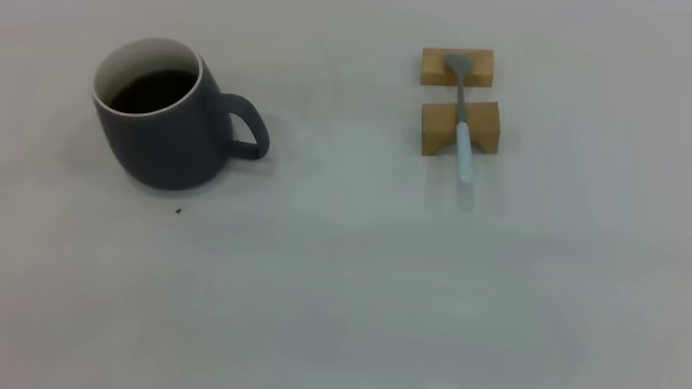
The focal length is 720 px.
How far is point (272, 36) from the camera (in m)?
0.662
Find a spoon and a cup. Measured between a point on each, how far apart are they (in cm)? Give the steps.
Spoon: pixel (461, 123), depth: about 57.6 cm
Cup: pixel (167, 130), depth: about 53.2 cm
Gap across the image: about 22.1 cm
Depth gap = 57.6 - 53.2 = 4.4 cm
Straight-line distance = sqrt(gap across the image^2 + depth gap^2) = sqrt(22.1^2 + 4.4^2) = 22.5 cm
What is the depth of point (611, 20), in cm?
66.9
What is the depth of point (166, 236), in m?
0.560
